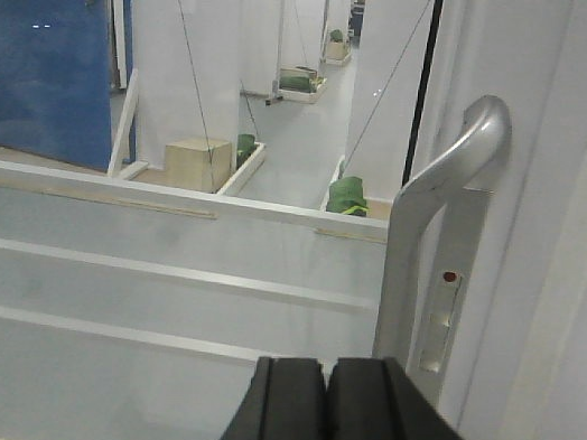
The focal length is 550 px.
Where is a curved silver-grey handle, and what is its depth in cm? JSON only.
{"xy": [428, 193], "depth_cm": 34.9}
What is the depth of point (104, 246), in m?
0.43
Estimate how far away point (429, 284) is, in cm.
41.1
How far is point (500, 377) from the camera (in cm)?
39.4
